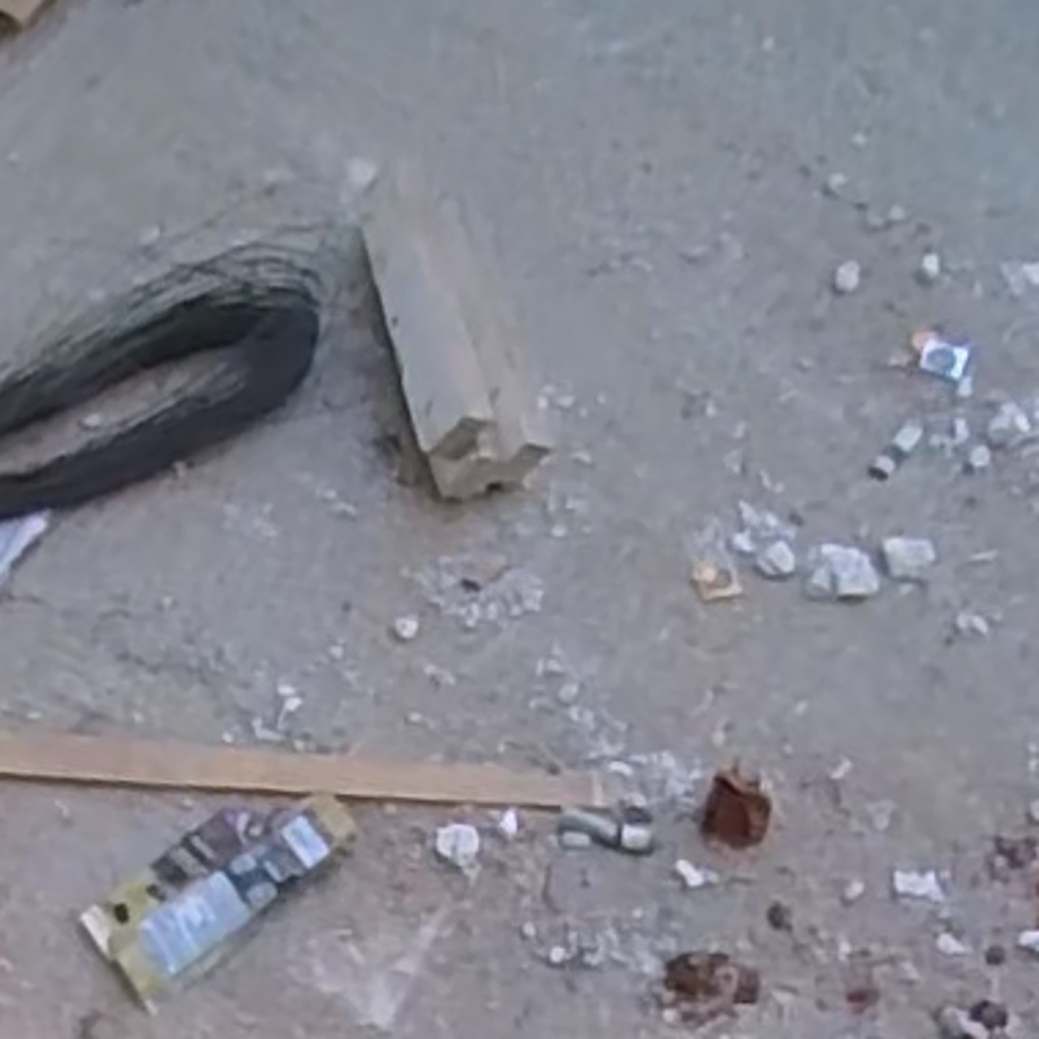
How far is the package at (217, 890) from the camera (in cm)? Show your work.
Edge pixels: (111, 966), (334, 797)
Actual size ≈ 12.3 cm
Size in the image = √((334 - 111)² + (966 - 797)²) = 280 px
Focal length ≈ 1620 px
Distance from the camera = focal length × actual size / size in the image = 1620 × 12.3 / 280 = 71.2 cm
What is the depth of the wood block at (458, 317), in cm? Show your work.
Edge pixels: (396, 177), (506, 487)
Actual size ≈ 16.9 cm
Size in the image = √((506 - 396)² + (487 - 177)²) = 329 px
Distance from the camera = focal length × actual size / size in the image = 1620 × 16.9 / 329 = 83.2 cm
